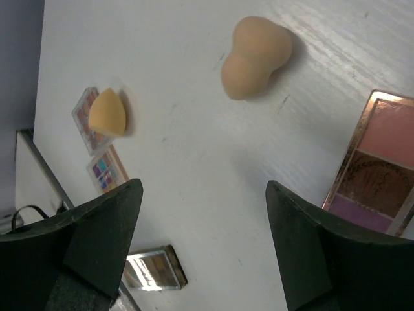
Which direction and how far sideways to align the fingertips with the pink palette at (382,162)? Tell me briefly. Measured left/right from the fingertips, the pink palette at (382,162) sits 10.5 centimeters to the right.
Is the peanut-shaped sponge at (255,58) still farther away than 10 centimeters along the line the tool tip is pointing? no
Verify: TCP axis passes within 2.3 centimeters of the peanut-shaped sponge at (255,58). no
